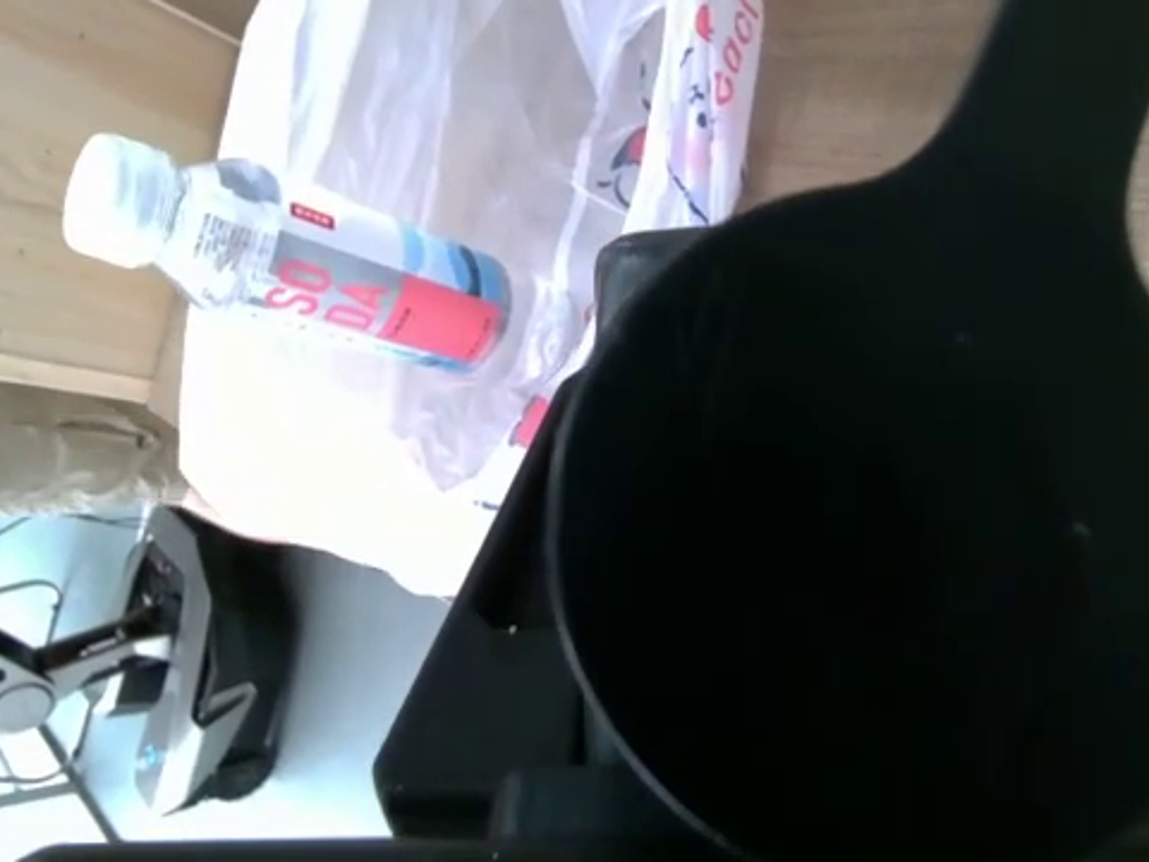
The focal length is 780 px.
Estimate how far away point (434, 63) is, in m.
0.389
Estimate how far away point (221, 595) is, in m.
1.643
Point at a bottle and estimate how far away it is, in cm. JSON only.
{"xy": [283, 252], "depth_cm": 27.4}
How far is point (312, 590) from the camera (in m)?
1.649
